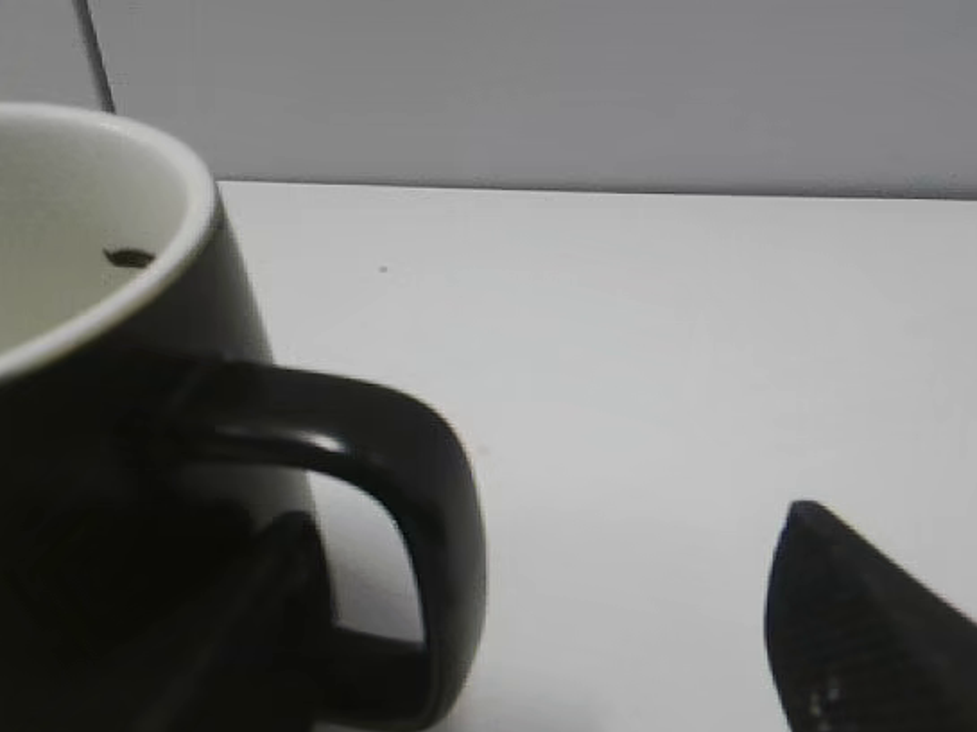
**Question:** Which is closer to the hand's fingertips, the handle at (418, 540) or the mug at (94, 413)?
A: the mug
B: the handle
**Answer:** B

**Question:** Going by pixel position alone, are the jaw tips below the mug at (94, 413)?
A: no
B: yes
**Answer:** B

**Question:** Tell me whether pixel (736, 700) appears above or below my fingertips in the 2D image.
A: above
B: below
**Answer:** B

